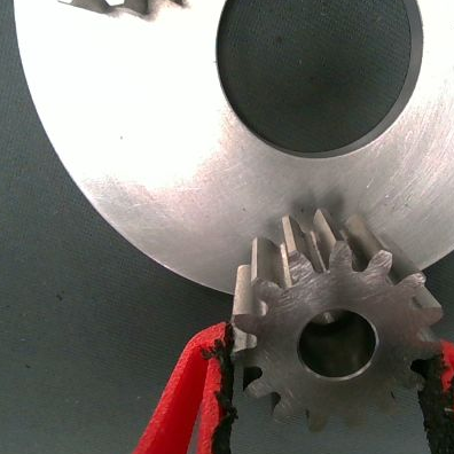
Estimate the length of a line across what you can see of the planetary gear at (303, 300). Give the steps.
Real span ≈ 4.1 cm
Endpoints: (252, 249), (394, 391)
Apparent span = √((394 - 252)² + (391 - 249)²) = 201 px
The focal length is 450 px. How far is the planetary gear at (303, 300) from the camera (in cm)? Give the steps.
Depth = focal length × real span / apparent span = 450 × 4.1 / 201 = 9.2 cm
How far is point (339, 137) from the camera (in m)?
0.120
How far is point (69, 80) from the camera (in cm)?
10.1
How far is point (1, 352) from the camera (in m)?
0.133
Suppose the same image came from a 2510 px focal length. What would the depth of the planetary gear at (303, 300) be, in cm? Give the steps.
Depth = focal length × real span / apparent span = 2510 × 4.1 / 201 = 51.2 cm
